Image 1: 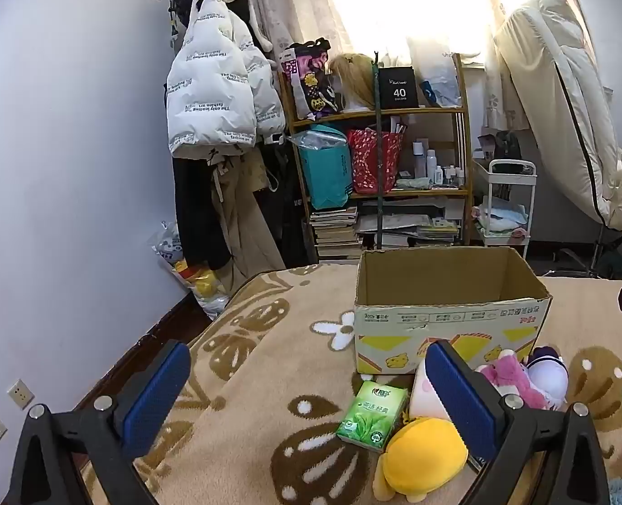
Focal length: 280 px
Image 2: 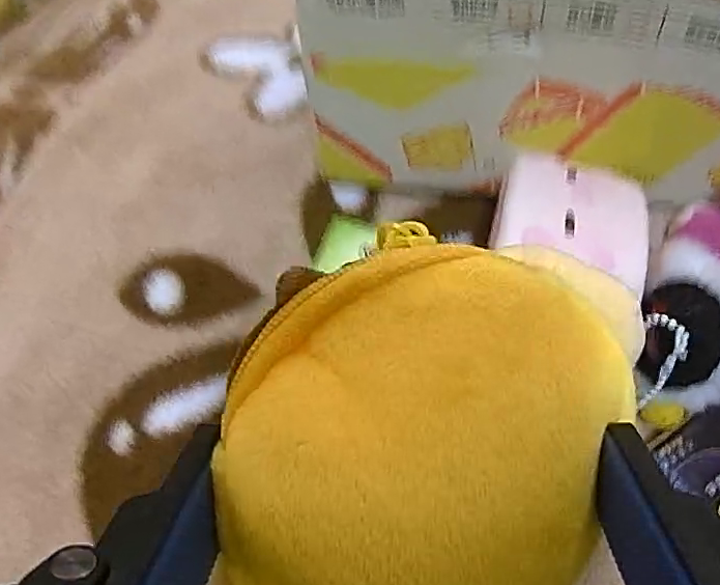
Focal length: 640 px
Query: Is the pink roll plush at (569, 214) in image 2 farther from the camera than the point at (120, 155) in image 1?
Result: No
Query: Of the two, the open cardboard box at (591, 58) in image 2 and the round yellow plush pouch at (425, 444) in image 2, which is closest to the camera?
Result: round yellow plush pouch
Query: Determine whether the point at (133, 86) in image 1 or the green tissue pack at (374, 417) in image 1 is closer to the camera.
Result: green tissue pack at (374, 417) in image 1
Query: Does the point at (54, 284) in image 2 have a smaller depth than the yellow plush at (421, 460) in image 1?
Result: No
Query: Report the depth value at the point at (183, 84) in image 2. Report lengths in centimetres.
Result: 32.8
